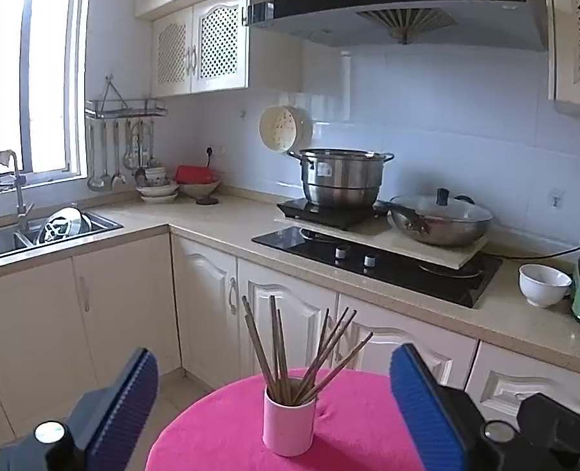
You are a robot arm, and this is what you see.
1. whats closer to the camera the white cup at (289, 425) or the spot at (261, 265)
The white cup at (289, 425).
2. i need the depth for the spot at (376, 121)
Roughly 1.47 m.
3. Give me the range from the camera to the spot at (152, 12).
Roughly 1.63 m.
